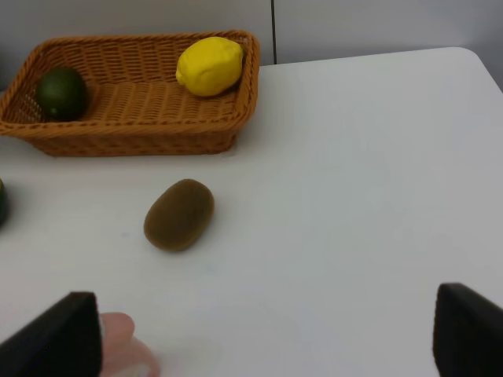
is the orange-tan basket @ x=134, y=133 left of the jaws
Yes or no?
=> yes
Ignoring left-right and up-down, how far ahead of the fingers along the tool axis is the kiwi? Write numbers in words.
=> three hundred fourteen millimetres
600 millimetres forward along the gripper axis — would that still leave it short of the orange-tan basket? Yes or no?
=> no
